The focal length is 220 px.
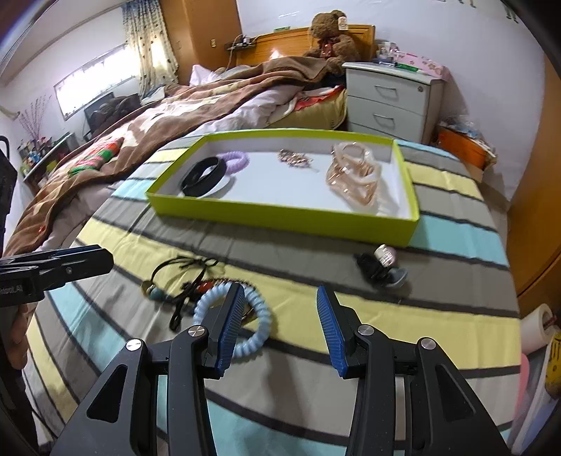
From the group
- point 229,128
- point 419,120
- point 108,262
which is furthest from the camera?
point 419,120

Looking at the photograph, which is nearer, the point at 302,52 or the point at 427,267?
the point at 427,267

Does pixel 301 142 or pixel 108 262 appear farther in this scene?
pixel 301 142

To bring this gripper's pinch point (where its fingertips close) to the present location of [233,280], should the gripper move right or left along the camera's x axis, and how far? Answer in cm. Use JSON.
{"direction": "left", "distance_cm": 3.6}

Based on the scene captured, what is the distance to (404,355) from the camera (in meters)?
0.063

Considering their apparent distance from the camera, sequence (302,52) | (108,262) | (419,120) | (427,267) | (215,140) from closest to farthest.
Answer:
(108,262) < (427,267) < (215,140) < (419,120) < (302,52)

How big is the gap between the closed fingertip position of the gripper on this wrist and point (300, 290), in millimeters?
28

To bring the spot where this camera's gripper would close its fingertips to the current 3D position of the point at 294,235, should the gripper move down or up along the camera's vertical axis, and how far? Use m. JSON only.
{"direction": "up", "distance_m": 0.037}

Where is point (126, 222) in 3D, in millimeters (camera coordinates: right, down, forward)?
(-206, -19, 239)

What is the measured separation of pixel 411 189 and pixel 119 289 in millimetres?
292

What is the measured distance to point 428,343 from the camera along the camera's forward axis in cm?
6.2

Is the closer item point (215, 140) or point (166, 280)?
point (166, 280)

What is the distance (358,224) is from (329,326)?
0.303 ft

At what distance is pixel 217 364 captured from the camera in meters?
0.064

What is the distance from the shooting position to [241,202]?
174 millimetres

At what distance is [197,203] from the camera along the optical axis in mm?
192

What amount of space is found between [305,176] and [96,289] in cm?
27.5

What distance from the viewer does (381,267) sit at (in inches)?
5.51

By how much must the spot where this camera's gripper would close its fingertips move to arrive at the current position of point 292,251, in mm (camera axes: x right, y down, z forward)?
(10, -24, 47)

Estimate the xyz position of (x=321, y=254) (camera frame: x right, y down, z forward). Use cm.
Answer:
(3.4, 1.5, 17.1)

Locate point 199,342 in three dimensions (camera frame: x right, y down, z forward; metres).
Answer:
(-0.030, 0.040, 0.071)

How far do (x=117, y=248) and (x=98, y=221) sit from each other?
0.113 m

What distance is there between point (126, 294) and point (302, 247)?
0.569 ft

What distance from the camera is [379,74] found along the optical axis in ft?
2.051

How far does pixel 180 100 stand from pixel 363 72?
124.5 centimetres

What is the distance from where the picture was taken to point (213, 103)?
2.840 feet

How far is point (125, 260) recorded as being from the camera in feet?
0.635
